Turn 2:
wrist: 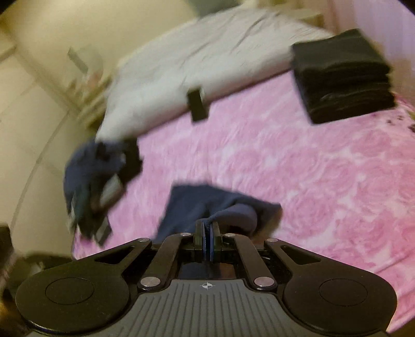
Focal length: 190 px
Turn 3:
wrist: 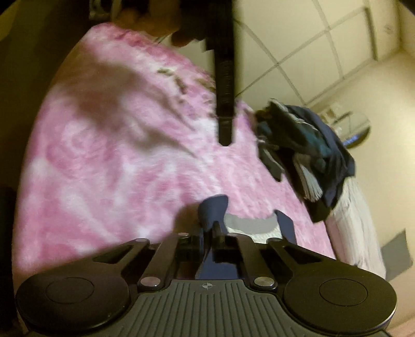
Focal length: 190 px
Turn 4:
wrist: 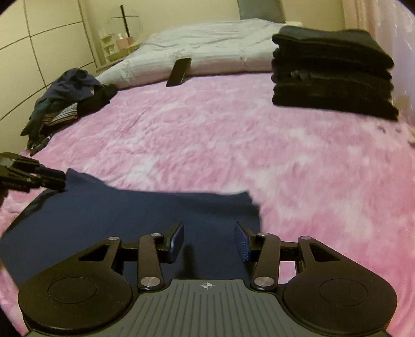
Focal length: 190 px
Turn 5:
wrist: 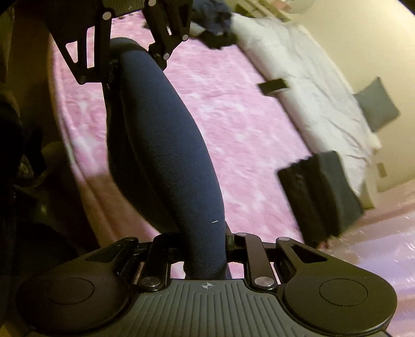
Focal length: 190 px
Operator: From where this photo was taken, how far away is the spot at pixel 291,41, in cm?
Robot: 113.1 cm
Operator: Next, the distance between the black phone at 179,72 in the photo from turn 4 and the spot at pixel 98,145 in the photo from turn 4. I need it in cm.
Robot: 47.7 cm
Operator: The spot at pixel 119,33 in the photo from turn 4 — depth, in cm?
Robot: 156.1 cm
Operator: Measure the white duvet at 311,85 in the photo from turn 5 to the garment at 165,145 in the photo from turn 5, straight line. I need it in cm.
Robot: 134.0 cm
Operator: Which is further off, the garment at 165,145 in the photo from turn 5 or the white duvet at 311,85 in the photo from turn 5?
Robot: the white duvet
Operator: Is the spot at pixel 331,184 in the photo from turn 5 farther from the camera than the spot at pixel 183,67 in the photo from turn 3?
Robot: yes
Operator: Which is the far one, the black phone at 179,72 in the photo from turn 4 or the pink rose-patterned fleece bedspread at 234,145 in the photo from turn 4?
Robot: the black phone
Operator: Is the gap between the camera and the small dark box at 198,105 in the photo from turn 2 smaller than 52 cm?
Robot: no
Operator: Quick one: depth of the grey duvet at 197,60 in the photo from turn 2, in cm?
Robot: 99.5 cm
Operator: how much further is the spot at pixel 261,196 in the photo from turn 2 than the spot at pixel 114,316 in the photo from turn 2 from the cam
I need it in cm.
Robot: 42.7 cm
